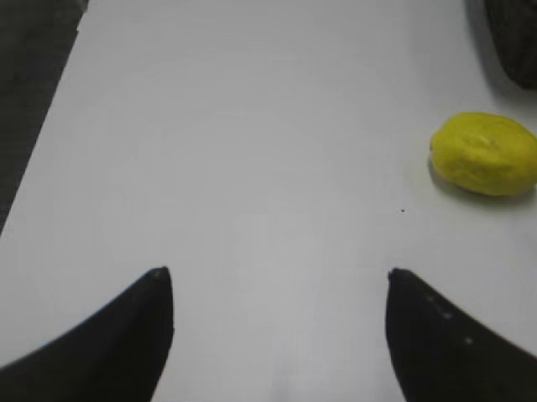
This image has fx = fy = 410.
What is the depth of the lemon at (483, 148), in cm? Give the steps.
Real span ≈ 6.4 cm
Edges: (483, 112), (483, 194)
Span in pixels = 194 − 112 = 82 px
Distance = focal length × real span / span in pixels = 410 × 6.4 / 82 = 32.0 cm
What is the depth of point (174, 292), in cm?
32.5
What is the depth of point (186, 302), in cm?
32.0
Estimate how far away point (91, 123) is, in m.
0.416
